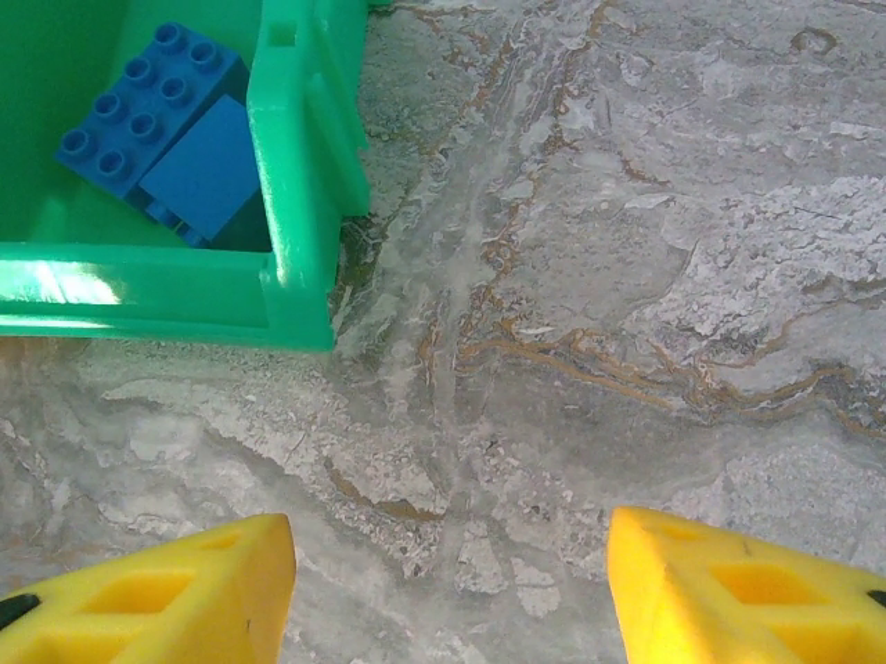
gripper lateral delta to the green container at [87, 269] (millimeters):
95 left
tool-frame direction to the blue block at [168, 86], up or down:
up
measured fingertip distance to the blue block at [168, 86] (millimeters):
174
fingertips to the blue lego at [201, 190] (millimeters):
71 left, then 43 up, then 90 forward
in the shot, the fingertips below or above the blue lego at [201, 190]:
below
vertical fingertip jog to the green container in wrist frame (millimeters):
27 up
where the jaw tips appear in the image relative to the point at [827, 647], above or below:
above
